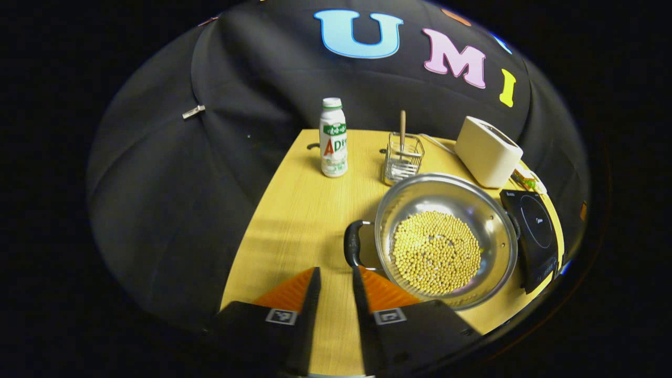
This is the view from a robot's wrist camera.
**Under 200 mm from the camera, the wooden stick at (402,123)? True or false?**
false

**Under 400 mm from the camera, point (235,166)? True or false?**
false

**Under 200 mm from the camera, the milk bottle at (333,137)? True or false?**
false

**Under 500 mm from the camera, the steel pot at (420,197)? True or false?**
true

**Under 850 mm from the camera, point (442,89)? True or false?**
true

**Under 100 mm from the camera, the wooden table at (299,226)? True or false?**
false

